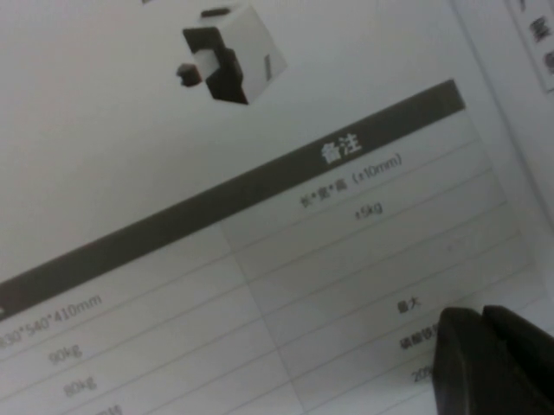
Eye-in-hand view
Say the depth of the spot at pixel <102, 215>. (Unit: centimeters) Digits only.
11.0
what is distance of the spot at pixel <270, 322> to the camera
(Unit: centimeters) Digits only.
11.3
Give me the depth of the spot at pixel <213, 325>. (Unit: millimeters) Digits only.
112
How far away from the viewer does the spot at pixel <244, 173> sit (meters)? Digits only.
0.113
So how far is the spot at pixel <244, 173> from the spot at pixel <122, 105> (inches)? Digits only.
1.2
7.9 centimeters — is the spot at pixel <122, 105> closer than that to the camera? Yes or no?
no
